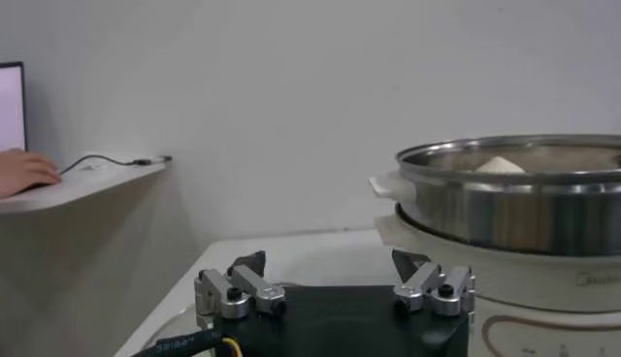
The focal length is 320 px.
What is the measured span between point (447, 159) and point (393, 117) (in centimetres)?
25.1

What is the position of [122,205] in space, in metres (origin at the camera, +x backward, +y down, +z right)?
(-0.789, 0.059, -0.476)

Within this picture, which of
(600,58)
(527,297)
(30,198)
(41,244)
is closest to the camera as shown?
(527,297)

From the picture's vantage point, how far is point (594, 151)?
0.42m

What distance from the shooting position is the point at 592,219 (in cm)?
25.1

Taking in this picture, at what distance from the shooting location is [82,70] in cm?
72.7

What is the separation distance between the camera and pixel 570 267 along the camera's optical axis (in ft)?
0.86

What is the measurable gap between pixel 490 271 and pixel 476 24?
587 mm

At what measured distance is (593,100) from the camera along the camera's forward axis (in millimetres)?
686

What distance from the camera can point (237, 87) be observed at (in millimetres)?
719

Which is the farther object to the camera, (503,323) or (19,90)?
(19,90)

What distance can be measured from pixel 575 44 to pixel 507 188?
0.62 m

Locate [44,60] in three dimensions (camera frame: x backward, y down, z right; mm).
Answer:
(-729, -279, -622)

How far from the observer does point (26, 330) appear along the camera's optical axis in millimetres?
879

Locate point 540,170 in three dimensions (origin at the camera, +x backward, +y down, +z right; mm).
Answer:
(-462, -17, 333)

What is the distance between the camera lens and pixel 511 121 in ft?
2.32

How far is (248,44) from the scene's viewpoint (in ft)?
2.29

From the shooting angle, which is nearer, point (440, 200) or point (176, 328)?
point (440, 200)

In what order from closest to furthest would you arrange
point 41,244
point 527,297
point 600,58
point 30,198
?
1. point 527,297
2. point 30,198
3. point 600,58
4. point 41,244

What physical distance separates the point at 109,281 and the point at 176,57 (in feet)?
1.98

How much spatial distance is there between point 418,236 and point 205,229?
590 millimetres

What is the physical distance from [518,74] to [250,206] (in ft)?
2.20

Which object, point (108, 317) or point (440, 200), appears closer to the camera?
point (440, 200)
